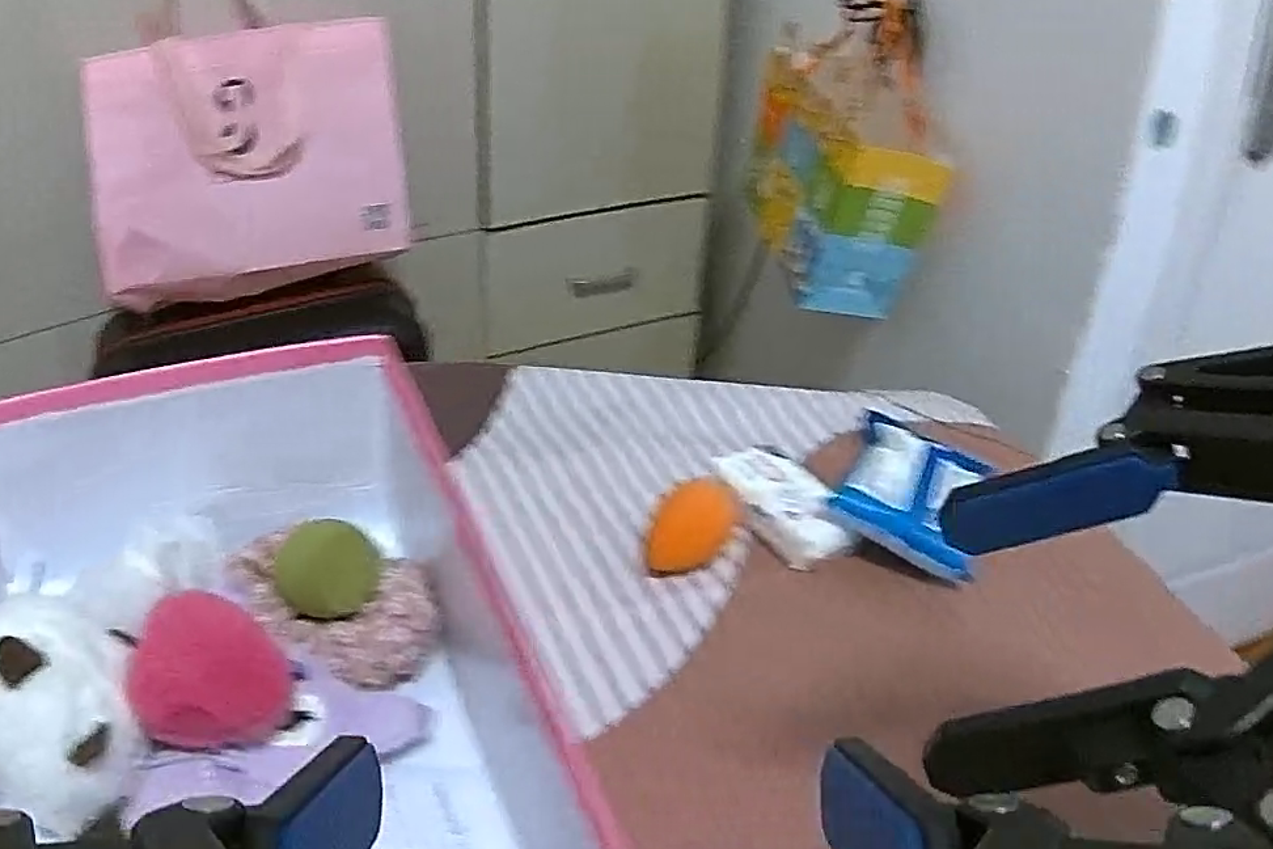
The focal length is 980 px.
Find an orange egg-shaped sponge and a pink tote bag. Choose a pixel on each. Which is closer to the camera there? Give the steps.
Orange egg-shaped sponge: pixel (700, 514), depth: about 47.0 cm
Pink tote bag: pixel (249, 159), depth: about 88.1 cm
Compare the depths: 47.0 < 88.1
Closer to the camera: orange egg-shaped sponge
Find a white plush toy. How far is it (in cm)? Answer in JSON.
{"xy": [59, 744], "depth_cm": 28.7}
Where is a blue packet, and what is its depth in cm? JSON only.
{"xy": [889, 502], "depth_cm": 48.0}
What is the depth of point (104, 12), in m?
0.809
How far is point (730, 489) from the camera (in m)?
0.511
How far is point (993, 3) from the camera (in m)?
0.783
